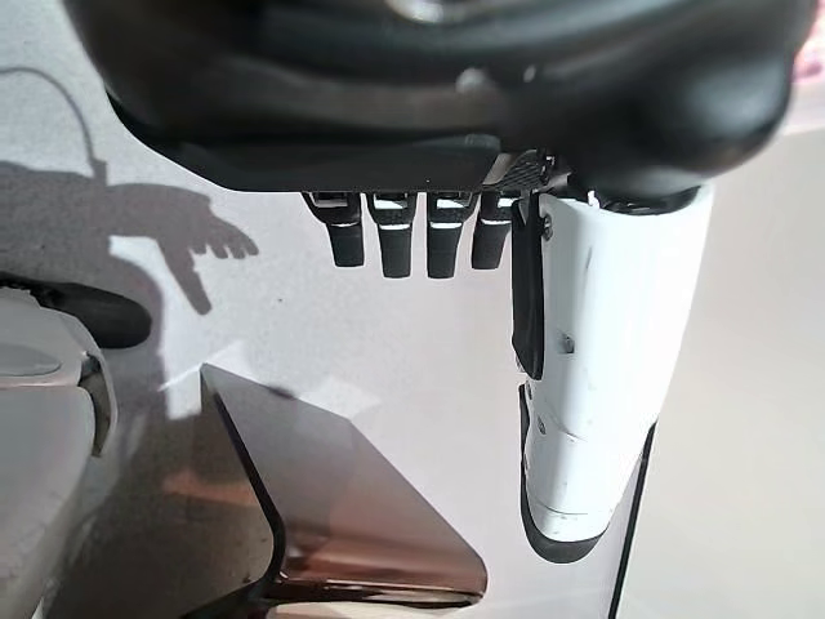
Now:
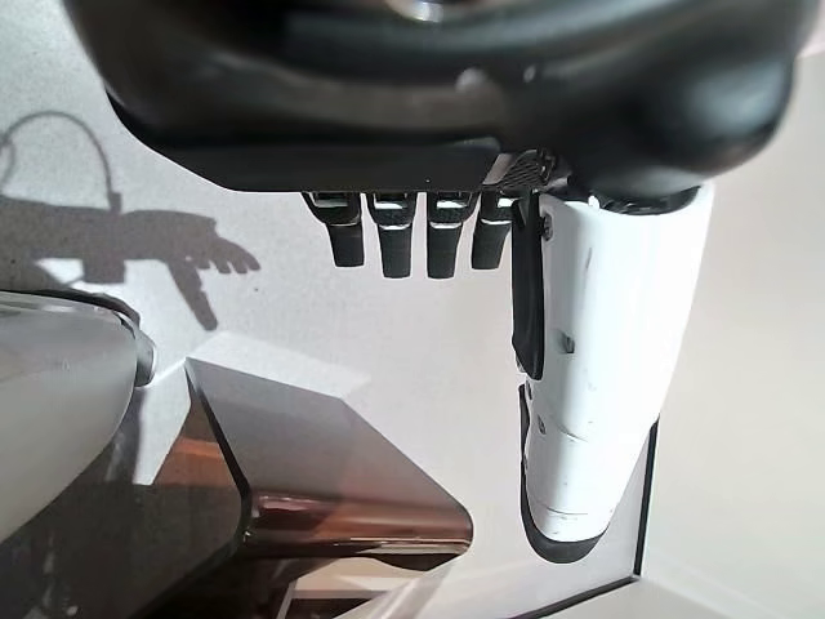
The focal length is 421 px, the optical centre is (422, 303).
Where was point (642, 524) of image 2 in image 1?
[621, 571]
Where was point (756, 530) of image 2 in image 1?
[736, 591]
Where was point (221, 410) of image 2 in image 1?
[242, 427]
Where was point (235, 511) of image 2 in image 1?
[266, 547]
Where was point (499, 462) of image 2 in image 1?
[491, 496]
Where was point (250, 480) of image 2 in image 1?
[282, 514]
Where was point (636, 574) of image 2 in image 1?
out of view
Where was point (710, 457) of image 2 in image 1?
[697, 511]
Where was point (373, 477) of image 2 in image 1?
[392, 515]
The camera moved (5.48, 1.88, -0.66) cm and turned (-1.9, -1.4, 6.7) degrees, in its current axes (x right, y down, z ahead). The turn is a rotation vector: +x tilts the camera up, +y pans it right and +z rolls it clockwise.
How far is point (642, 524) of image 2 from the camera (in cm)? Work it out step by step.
Same point in image 1: (621, 571)
Lens distortion: small
Without the rotation = (621, 571) rotated by (1.9, 1.4, -6.7) degrees = (659, 530)
Shift in x = 659 − 642 = 17 px
Pixels from centre = 659 − 422 = 237 px
Depth = (focal length × move right − pixels from centre × move ahead) / shift = (421 × 5.48 − 237 × (-0.66)) / 17 = (2307.08 − (-156.42)) / 17 = 2463.5 / 17 = 144.9 cm
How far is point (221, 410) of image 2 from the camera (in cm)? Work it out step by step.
Same point in image 1: (242, 427)
Lens distortion: small
Without the rotation = (242, 427) rotated by (1.9, 1.4, -6.7) degrees = (270, 430)
Shift in x = 270 − 221 = 49 px
Pixels from centre = 270 − 422 = -152 px
Depth = (focal length × move right − pixels from centre × move ahead) / shift = (421 × 5.48 − (-152) × (-0.66)) / 49 = (2307.08 − 100.32) / 49 = 2206.76 / 49 = 45.0 cm
